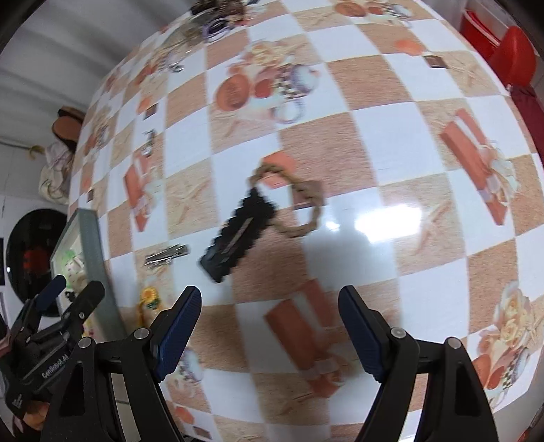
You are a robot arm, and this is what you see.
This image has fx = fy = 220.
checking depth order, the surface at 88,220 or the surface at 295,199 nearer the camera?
The surface at 295,199
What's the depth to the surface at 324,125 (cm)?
Approx. 16.1 cm
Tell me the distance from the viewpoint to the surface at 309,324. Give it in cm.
Approx. 14.7 cm
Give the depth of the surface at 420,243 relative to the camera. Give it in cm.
Approx. 12.8 cm
